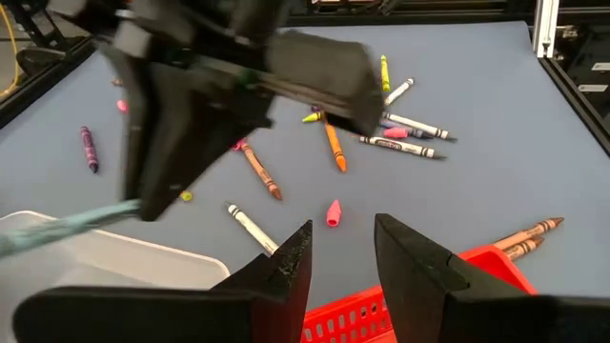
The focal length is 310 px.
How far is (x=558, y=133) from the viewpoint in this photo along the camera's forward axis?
1.087ft

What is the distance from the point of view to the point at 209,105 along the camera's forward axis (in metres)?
0.135

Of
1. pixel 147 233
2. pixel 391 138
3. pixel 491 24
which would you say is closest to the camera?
pixel 147 233

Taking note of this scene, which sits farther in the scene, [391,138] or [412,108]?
[412,108]

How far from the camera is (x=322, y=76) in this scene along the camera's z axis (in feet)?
0.316

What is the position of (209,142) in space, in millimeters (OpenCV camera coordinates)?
(-48, -16, 149)

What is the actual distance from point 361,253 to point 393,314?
0.554ft

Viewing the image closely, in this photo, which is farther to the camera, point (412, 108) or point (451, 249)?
point (412, 108)

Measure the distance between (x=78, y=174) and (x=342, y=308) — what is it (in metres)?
0.327

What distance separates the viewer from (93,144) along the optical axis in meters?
0.370

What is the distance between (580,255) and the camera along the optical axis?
23.8 centimetres

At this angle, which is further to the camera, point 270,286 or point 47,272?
point 47,272

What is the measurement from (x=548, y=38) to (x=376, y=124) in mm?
478

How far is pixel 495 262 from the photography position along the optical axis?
0.185 metres

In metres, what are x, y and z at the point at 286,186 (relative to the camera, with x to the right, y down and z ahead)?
(-0.021, 0.011, 0.305)

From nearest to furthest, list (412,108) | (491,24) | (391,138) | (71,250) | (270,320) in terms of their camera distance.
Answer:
1. (270,320)
2. (71,250)
3. (391,138)
4. (412,108)
5. (491,24)

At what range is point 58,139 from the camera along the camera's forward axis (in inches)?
15.03

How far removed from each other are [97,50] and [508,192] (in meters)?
0.663

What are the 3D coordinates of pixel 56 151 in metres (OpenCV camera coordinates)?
(-0.301, -0.028, 0.366)

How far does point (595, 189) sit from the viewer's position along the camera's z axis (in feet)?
0.918

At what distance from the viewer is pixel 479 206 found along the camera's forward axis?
27.5 centimetres

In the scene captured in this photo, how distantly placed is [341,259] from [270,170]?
0.403 ft

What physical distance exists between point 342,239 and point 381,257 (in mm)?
171
